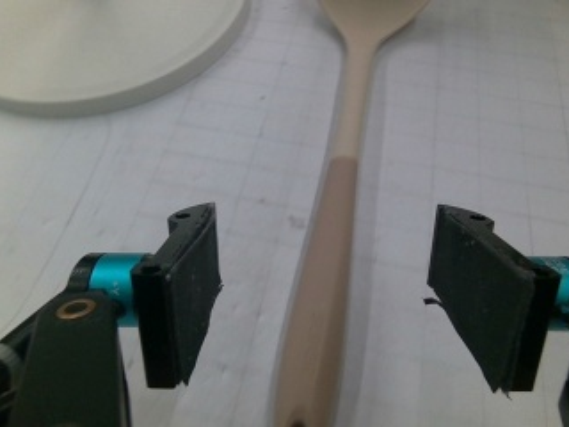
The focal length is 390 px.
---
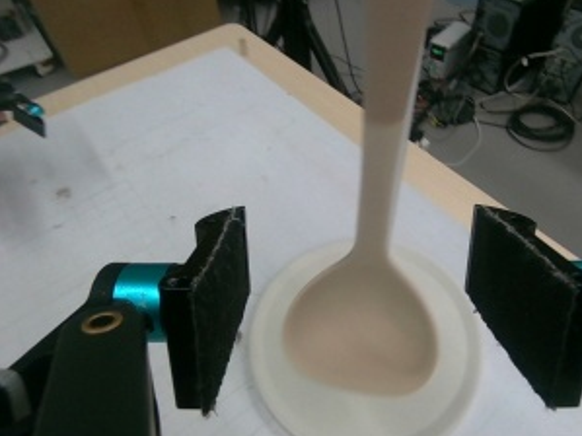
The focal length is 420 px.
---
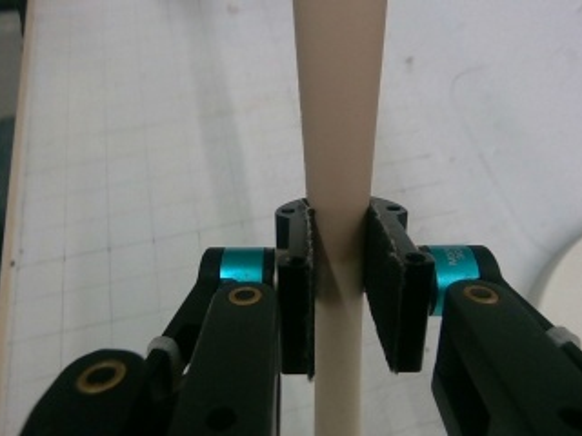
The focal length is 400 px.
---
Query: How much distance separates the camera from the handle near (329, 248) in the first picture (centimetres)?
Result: 16.8 centimetres.
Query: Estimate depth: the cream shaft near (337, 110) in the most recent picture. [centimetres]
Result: 7.7 centimetres.
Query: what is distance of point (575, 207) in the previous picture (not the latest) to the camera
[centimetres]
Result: 129.0 centimetres.
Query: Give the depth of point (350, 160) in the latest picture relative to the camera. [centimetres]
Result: 8.2 centimetres.
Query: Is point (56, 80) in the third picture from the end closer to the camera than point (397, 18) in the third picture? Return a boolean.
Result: True
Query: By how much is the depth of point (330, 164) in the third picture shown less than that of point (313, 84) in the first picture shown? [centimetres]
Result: 15.0 centimetres.
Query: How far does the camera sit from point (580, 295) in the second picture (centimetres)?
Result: 6.6 centimetres.
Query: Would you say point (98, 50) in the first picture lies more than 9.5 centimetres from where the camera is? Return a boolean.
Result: True
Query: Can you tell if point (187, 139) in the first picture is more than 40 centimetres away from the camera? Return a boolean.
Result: False
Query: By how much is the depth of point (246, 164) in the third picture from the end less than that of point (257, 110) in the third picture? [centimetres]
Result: 5.0 centimetres.
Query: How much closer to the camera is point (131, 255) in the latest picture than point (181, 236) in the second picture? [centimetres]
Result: 27.3 centimetres.
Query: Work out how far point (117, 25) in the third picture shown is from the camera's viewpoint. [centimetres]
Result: 29.1 centimetres.
